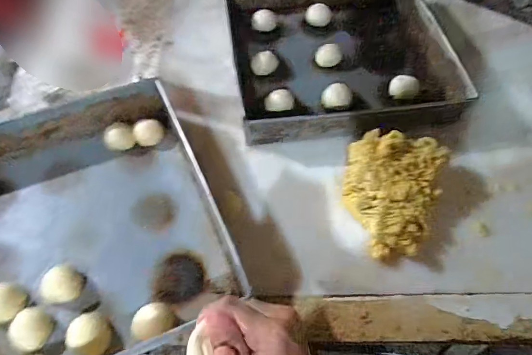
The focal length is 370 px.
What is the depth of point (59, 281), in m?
0.503
